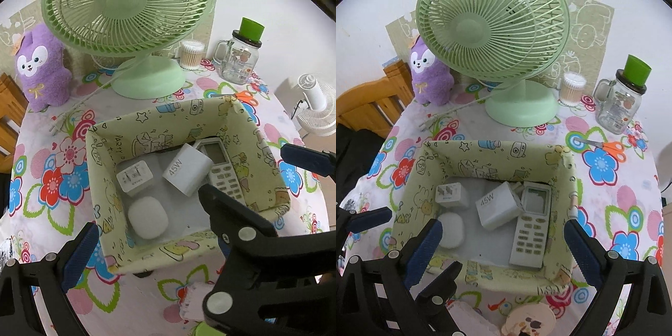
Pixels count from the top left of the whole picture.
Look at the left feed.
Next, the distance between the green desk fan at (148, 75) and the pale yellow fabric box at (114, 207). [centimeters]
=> ~28.4cm
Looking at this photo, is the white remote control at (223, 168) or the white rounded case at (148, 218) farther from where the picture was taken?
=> The white remote control, I'd say.
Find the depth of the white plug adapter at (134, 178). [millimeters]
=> It's roughly 181mm from the lens.
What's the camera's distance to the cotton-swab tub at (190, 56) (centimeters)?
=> It's 31.6cm away.
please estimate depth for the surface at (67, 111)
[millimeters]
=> I'd say 282mm.
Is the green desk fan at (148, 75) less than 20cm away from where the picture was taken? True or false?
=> false
